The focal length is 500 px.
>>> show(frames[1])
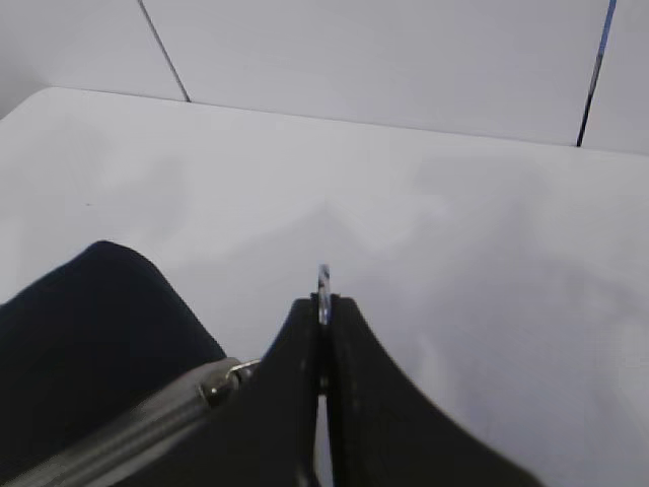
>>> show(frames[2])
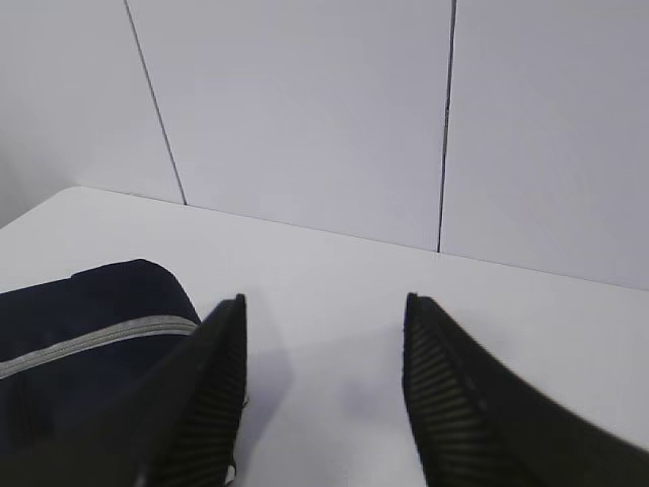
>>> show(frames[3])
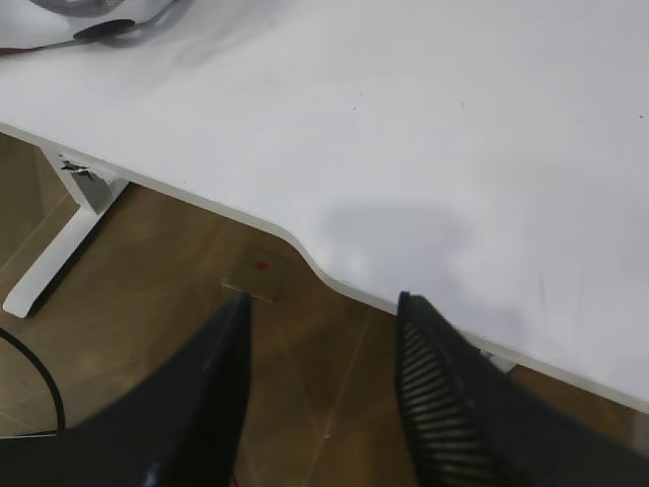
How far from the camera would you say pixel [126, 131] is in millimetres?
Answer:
404 millimeters
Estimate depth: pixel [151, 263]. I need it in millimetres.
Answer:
1216 millimeters
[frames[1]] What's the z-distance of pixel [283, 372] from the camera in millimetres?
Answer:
84 millimeters
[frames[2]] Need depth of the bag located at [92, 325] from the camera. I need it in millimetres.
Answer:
302 millimeters
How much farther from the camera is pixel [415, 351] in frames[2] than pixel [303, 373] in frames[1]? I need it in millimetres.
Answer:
23 millimeters
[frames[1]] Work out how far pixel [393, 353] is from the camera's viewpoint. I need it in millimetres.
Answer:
329 millimeters
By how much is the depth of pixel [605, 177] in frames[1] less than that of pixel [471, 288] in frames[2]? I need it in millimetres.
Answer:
195 millimeters
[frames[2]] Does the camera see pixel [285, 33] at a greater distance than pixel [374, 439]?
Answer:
yep
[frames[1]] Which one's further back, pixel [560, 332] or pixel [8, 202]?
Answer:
pixel [8, 202]
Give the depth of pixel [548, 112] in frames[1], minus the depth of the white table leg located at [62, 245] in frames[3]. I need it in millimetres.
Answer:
-810 millimeters
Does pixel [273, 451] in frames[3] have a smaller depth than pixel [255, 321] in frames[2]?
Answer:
nope
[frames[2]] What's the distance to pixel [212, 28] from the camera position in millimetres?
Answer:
578 millimeters
